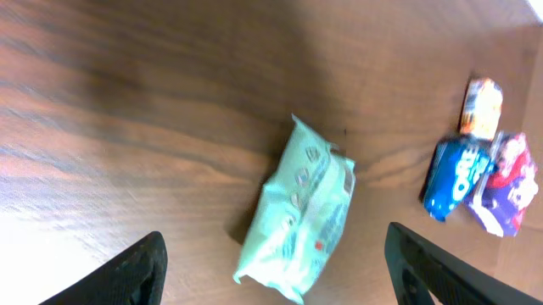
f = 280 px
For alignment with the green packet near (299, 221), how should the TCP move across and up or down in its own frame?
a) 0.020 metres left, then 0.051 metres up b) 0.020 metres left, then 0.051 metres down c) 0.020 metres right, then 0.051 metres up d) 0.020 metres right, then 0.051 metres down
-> d
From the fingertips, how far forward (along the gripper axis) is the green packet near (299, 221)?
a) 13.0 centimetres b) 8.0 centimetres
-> b
